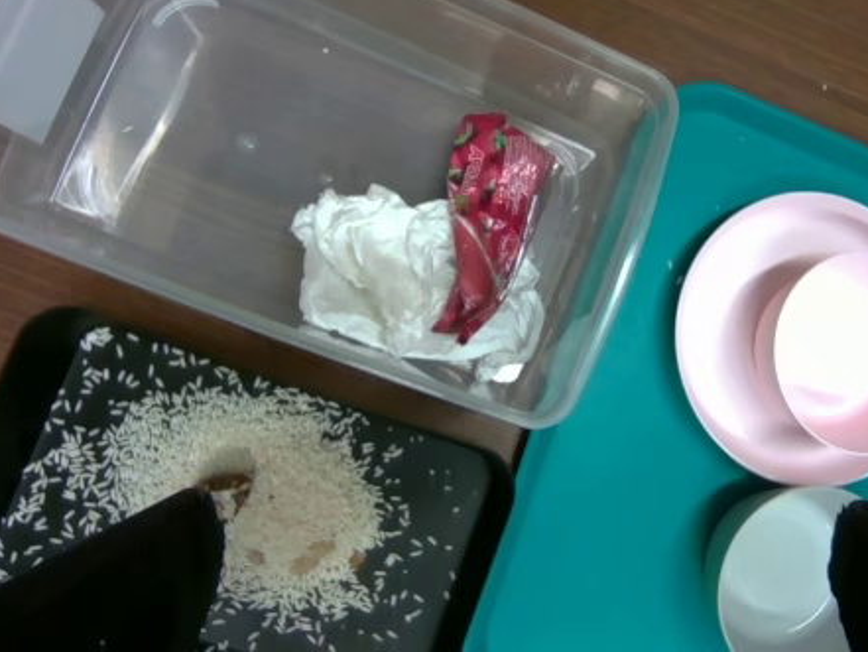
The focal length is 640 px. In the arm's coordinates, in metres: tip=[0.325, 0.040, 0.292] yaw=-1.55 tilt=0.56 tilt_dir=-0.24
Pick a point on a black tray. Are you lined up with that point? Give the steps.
Black tray: at (48, 363)
Going straight down, the gripper lands at: (451, 404)
Offset right in the image ≈ -0.222 m
Offset up in the image ≈ 0.018 m
Image right, in the arm's axes = (cos(yaw), sin(yaw)) = (cos(-1.55), sin(-1.55)) = (0.021, -1.000)
Image up, in the arm's axes = (-sin(yaw), cos(yaw)) = (1.000, 0.021)
Move = offset right × image right + offset up × image up = -0.222 × (0.021, -1.000) + 0.018 × (1.000, 0.021) = (0.013, 0.222) m
New position = tip + move = (0.325, 0.040) + (0.013, 0.222) = (0.338, 0.262) m
Distance to move = √(0.013² + 0.222²) = 0.222 m
Lined up (within 0.02 m)? 0.222 ≥ 0.02, so no
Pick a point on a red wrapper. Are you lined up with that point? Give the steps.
Red wrapper: at (498, 162)
Going straight down, the gripper lands at: (451, 404)
Offset right in the image ≈ 0.025 m
Offset up in the image ≈ 0.133 m
Image right, in the arm's axes = (cos(yaw), sin(yaw)) = (cos(-1.55), sin(-1.55)) = (0.021, -1.000)
Image up, in the arm's axes = (-sin(yaw), cos(yaw)) = (1.000, 0.021)
Move = offset right × image right + offset up × image up = 0.025 × (0.021, -1.000) + 0.133 × (1.000, 0.021) = (0.134, -0.022) m
New position = tip + move = (0.325, 0.040) + (0.134, -0.022) = (0.459, 0.018) m
Distance to move = √(0.134² + (-0.022)²) = 0.136 m
Lined up (within 0.02 m)? 0.136 ≥ 0.02, so no
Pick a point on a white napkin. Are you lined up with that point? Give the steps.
White napkin: at (380, 270)
Going straight down, the gripper lands at: (451, 404)
Offset right in the image ≈ -0.038 m
Offset up in the image ≈ 0.069 m
Image right, in the arm's axes = (cos(yaw), sin(yaw)) = (cos(-1.55), sin(-1.55)) = (0.021, -1.000)
Image up, in the arm's axes = (-sin(yaw), cos(yaw)) = (1.000, 0.021)
Move = offset right × image right + offset up × image up = -0.038 × (0.021, -1.000) + 0.069 × (1.000, 0.021) = (0.068, 0.039) m
New position = tip + move = (0.325, 0.040) + (0.068, 0.039) = (0.393, 0.079) m
Distance to move = √(0.068² + 0.039²) = 0.078 m
Lined up (within 0.02 m)? 0.078 ≥ 0.02, so no
